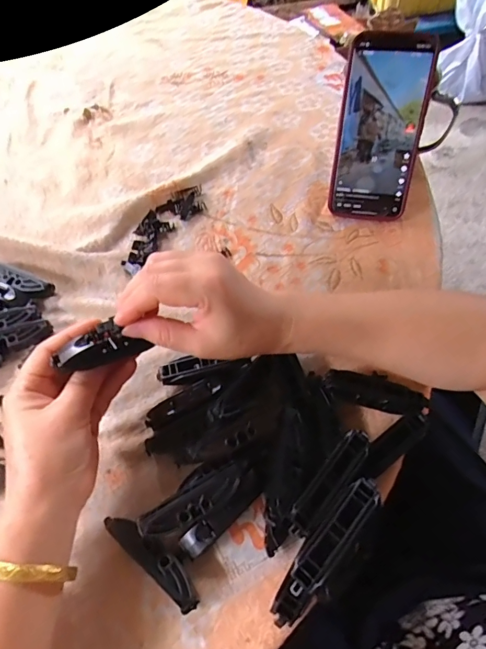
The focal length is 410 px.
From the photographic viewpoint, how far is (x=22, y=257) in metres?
0.41

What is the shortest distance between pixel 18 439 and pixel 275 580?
0.19m

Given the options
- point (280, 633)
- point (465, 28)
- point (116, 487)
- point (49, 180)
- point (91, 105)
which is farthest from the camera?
point (465, 28)

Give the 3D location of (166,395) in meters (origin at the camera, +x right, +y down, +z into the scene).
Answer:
(-0.064, 0.059, 0.343)

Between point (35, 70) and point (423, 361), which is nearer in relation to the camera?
point (423, 361)

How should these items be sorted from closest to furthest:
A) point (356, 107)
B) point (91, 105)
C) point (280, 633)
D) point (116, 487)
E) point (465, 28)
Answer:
1. point (280, 633)
2. point (116, 487)
3. point (356, 107)
4. point (91, 105)
5. point (465, 28)

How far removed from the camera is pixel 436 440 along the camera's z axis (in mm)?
519

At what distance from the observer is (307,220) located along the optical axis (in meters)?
0.42

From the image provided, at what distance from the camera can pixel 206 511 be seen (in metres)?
0.28

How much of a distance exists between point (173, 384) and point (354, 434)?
14.8 cm

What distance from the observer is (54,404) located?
0.855 ft

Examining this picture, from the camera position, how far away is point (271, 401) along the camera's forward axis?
1.041 feet

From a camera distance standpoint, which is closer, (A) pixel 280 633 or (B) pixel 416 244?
(A) pixel 280 633

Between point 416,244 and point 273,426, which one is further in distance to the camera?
point 416,244

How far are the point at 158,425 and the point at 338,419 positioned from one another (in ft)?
0.46

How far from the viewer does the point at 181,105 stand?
1.722ft

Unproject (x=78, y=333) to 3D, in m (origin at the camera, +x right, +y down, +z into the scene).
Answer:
(-0.114, 0.006, 0.286)

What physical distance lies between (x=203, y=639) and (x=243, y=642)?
0.03 meters

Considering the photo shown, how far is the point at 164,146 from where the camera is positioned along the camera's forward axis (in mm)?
492

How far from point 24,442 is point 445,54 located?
125.2cm

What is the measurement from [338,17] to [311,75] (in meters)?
0.31

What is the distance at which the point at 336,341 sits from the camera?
0.31m

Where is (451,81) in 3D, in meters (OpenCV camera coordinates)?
(0.532, -0.619, 1.053)
